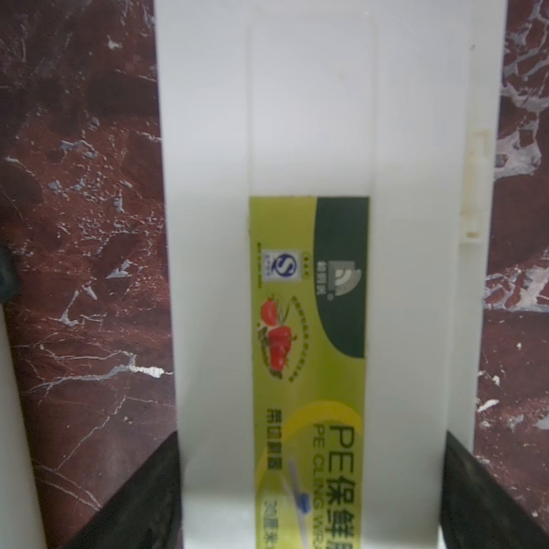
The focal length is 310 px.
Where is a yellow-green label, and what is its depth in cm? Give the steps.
Position in the image: (307, 231)
Edges: (253, 372), (364, 372)
Span in the image = 364 - 253 = 111 px
Actual span ≈ 2.9 cm
Depth = focal length × actual span / span in the image = 310 × 2.9 / 111 = 8.1 cm
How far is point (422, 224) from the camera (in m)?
0.077
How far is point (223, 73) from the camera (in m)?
0.074
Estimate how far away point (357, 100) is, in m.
0.074
